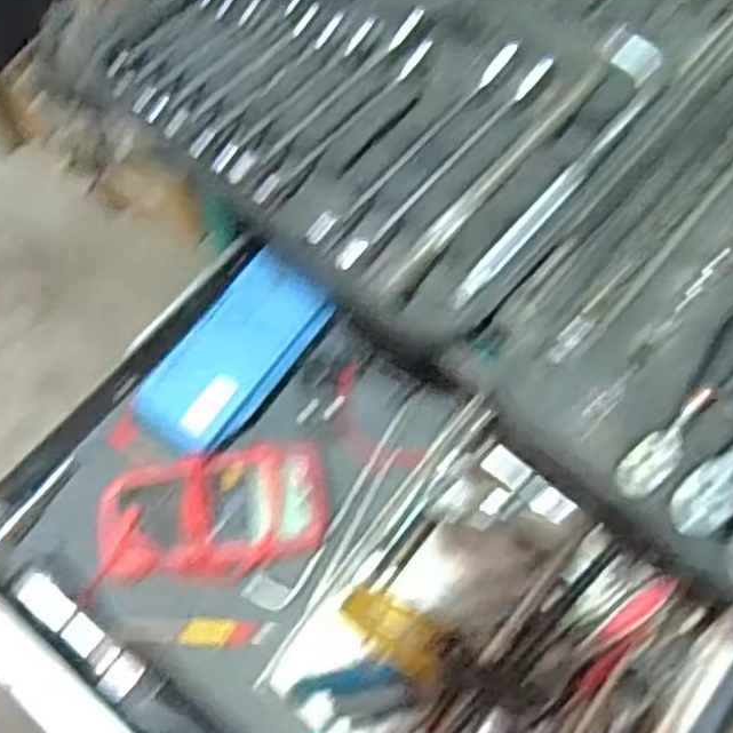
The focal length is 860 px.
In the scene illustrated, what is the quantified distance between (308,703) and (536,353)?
332 millimetres

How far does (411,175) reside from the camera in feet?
1.89

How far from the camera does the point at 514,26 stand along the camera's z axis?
2.055ft

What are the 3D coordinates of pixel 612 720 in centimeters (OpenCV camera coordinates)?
(18.1, 26.0, 65.9)

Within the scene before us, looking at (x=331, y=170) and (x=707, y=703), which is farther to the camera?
(x=707, y=703)

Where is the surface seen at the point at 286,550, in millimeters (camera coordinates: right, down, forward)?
(-63, 142, 673)

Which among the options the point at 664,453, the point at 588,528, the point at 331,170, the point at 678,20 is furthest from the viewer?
the point at 588,528

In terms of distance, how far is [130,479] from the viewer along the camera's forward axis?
701 millimetres

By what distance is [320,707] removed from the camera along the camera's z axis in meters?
0.66

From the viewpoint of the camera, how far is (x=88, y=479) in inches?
28.86

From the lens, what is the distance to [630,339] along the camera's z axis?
1.715 feet

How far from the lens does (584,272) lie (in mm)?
540

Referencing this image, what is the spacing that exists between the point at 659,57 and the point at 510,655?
1.504 ft

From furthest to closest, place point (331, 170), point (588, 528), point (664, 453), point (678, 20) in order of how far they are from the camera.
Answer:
point (588, 528) → point (678, 20) → point (331, 170) → point (664, 453)

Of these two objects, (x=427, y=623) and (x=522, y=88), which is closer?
(x=522, y=88)

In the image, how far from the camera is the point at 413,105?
1.977ft

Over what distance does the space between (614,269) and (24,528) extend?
0.51 meters

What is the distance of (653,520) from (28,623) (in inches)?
17.71

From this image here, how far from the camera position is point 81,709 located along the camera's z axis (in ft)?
1.98

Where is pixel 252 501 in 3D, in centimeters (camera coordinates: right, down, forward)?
(-9.1, 10.6, 68.2)

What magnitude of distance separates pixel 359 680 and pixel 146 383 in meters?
0.29

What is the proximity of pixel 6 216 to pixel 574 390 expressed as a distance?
1416 mm
